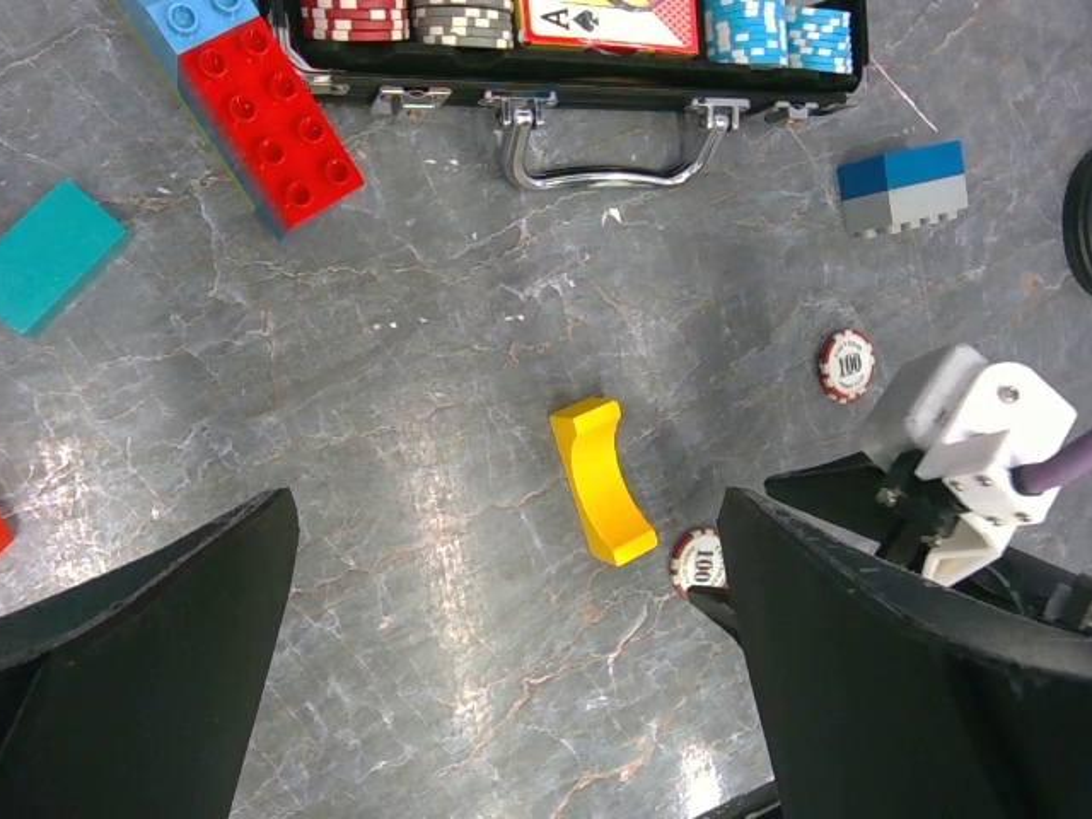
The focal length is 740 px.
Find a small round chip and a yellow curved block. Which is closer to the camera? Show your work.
Small round chip: pixel (848, 357), depth ≈ 42.8 cm
Yellow curved block: pixel (582, 425), depth ≈ 33.7 cm
Compare the depths: 33.7 < 42.8
Closer to the camera: yellow curved block
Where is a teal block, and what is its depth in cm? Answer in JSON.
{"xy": [45, 260], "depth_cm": 24.7}
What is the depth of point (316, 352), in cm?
31.0
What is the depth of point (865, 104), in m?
0.428
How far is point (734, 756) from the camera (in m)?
0.419
